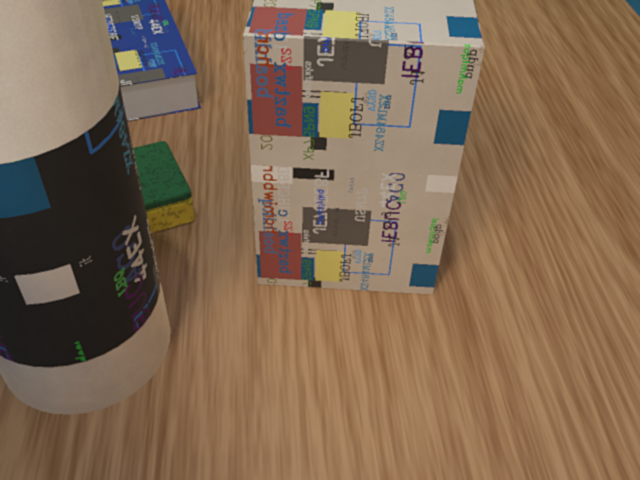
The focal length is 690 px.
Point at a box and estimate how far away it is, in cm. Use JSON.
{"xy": [357, 137], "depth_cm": 32.5}
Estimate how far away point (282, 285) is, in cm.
40.2
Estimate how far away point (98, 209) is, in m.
0.268
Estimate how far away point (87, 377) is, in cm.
32.2
